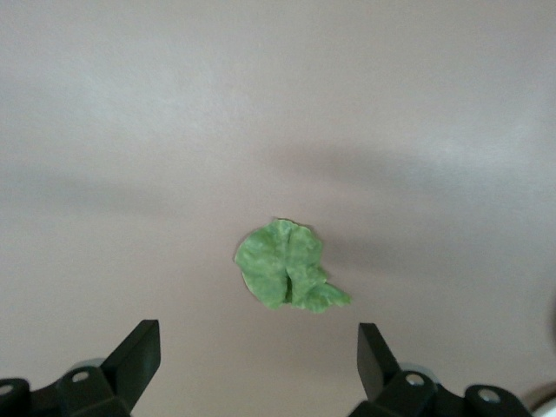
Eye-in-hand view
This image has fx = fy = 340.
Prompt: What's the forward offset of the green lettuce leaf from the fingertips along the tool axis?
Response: 21.7 centimetres

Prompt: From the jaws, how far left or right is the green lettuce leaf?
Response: 0.8 centimetres to the right

